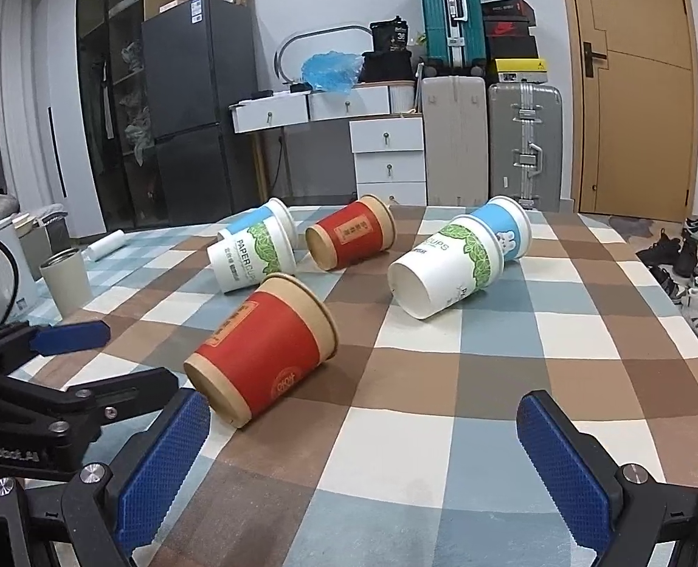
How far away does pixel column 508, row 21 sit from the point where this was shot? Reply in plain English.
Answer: Its depth is about 1.49 m.
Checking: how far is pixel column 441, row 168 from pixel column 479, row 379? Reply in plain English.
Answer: About 1.62 m.
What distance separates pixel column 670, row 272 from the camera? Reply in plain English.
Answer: About 1.23 m.
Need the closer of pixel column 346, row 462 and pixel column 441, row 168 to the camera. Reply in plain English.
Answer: I'd say pixel column 346, row 462.
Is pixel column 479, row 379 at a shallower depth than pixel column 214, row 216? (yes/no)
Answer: yes
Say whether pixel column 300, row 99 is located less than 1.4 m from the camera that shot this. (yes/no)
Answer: no
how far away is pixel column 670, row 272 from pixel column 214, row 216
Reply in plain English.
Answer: I'd say 2.62 m.
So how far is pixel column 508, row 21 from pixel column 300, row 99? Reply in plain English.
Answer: 1.21 m or so.
